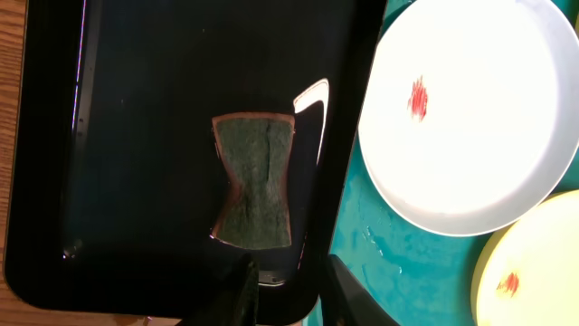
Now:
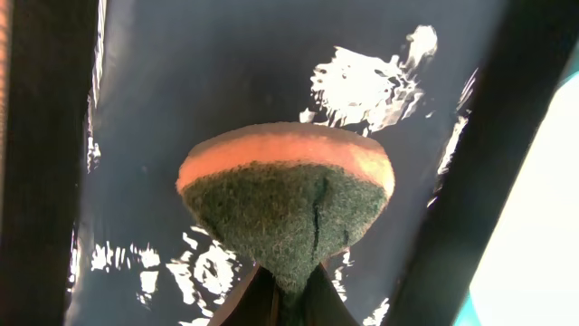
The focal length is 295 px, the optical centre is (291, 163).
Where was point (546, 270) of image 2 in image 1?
[415, 156]
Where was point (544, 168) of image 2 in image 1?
[400, 82]
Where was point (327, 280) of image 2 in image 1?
on the gripper
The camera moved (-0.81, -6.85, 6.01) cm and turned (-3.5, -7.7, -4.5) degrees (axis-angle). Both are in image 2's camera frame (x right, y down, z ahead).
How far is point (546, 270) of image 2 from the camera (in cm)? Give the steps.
In image 1: (415, 156)
Lens distortion: small
Without the rotation = (415, 156) rotated by (3.5, 7.7, 4.5) degrees = (466, 149)
Parallax in y = 149 - 270 = -121 px
Pixels from centre = 149 - 163 = -14 px
Depth = (focal length · move down - pixels from centre · move ahead) / parallax = (295 · (-6.85) - (-14) · 6.01) / (-121) = (-2020.75 - (-84.14)) / (-121) = -1936.61 / (-121) = 16.0 cm
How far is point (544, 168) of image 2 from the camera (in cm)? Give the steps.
In image 1: (400, 82)
Lens distortion: small
Without the rotation = (400, 82) rotated by (3.5, 7.7, 4.5) degrees = (458, 68)
Parallax in y = 68 - 168 = -100 px
Pixels from centre = 68 - 163 = -95 px
Depth = (focal length · move down - pixels from centre · move ahead) / parallax = (295 · (-6.85) - (-95) · 6.01) / (-100) = (-2020.75 - (-570.95)) / (-100) = -1449.8 / (-100) = 14.5 cm
